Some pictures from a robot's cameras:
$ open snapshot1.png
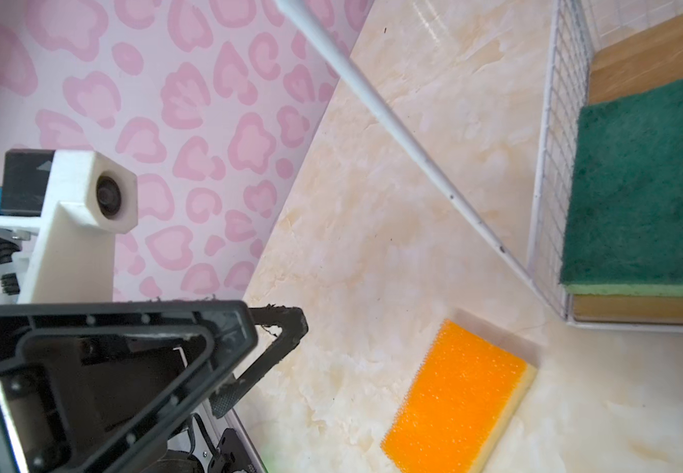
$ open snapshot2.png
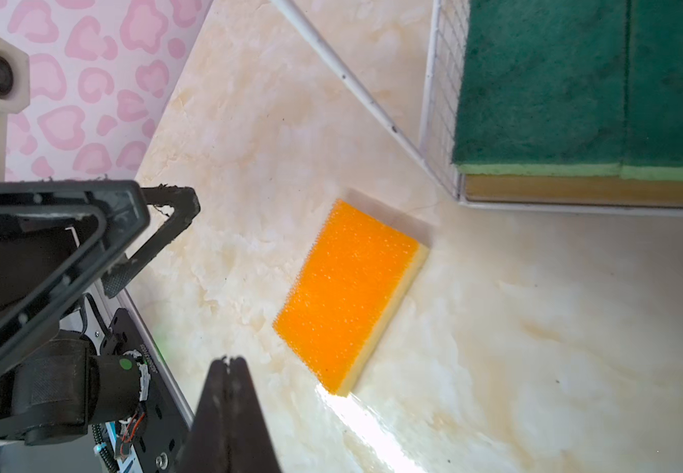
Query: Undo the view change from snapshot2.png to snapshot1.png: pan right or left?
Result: Right
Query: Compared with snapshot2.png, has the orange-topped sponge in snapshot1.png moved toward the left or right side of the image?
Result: Right
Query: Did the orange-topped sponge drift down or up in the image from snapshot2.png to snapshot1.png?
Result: Down
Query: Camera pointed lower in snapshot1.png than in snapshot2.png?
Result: No
